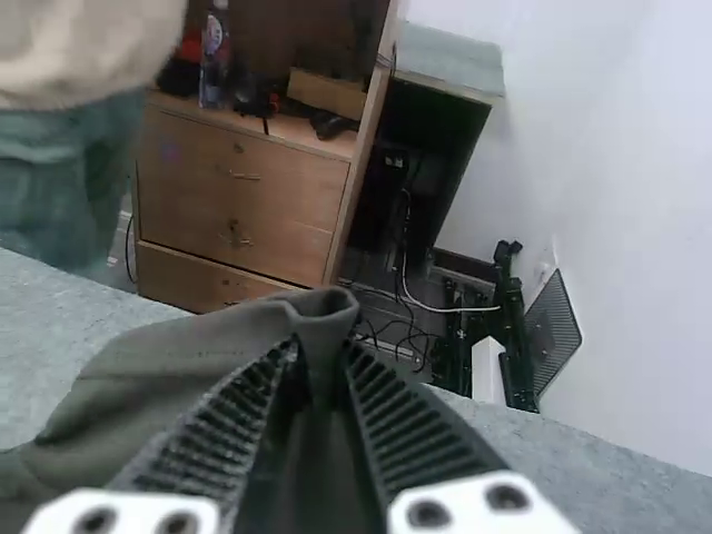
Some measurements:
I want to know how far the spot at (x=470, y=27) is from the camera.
132.7 centimetres
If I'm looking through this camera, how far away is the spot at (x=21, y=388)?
39.2 centimetres
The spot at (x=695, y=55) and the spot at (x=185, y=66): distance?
101.1 centimetres
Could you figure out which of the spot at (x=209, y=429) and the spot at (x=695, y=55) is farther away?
the spot at (x=695, y=55)
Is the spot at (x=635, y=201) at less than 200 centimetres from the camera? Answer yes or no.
yes
